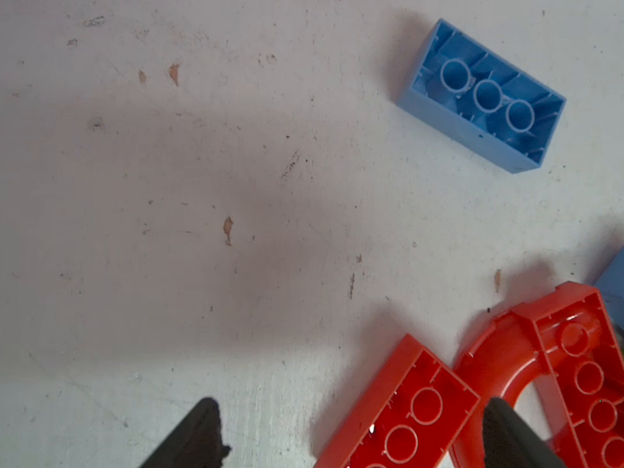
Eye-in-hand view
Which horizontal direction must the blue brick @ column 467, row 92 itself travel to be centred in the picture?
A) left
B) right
A
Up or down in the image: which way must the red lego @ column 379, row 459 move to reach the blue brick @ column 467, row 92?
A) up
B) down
A
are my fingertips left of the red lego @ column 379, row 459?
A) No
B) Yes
B
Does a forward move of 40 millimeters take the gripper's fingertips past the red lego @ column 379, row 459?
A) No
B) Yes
B
